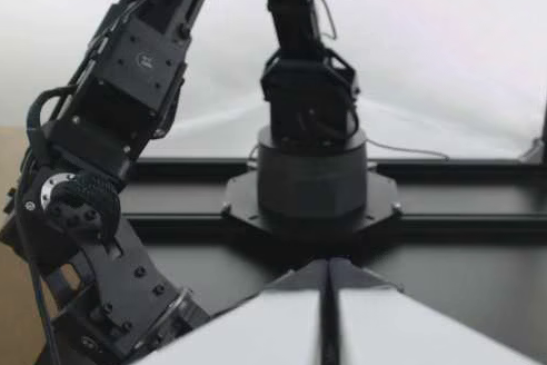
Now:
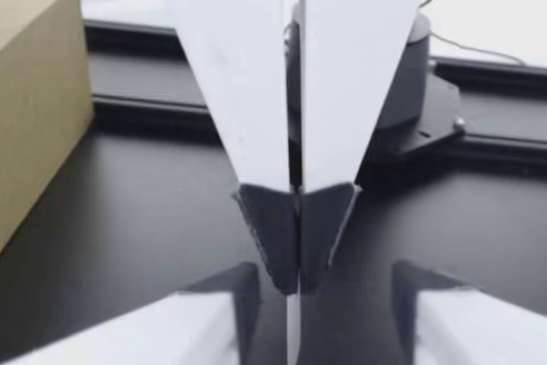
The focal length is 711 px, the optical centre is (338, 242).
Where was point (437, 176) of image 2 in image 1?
[386, 249]
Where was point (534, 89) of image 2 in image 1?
[458, 176]
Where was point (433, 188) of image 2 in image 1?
[383, 259]
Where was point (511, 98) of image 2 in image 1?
[441, 185]
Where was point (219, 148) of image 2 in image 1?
[211, 247]
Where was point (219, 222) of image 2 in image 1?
[218, 300]
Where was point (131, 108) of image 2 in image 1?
[137, 223]
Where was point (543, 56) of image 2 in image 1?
[463, 150]
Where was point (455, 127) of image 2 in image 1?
[393, 210]
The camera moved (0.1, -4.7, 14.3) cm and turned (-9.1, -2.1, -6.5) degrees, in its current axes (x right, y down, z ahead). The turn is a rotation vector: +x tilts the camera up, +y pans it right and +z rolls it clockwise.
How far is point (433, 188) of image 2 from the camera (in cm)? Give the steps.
Same point in image 1: (383, 259)
Lens distortion: small
Without the rotation = (383, 259) rotated by (9.1, 2.1, 6.5) degrees = (414, 152)
Disparity in y = 152 - 188 = -36 px
Pixels from centre = 152 - 242 = -90 px
Depth = (focal length * move down - pixels from centre * move ahead) / disparity = (711 * (-4.7) - (-90) * 14.3) / (-36) = (-3341.7 - (-1287)) / (-36) = -2054.7 / (-36) = 57.1 cm
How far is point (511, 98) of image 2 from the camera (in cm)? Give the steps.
Same point in image 1: (441, 185)
Lens distortion: small
Without the rotation = (441, 185) rotated by (9.1, 2.1, 6.5) degrees = (483, 82)
Disparity in x = 483 - 511 = -28 px
Pixels from centre = 483 - 338 = 145 px
Depth = (focal length * move right - pixels from centre * move ahead) / disparity = (711 * 0.1 - 145 * 14.3) / (-28) = (71.1 - 2073.5) / (-28) = -2002.4 / (-28) = 71.5 cm
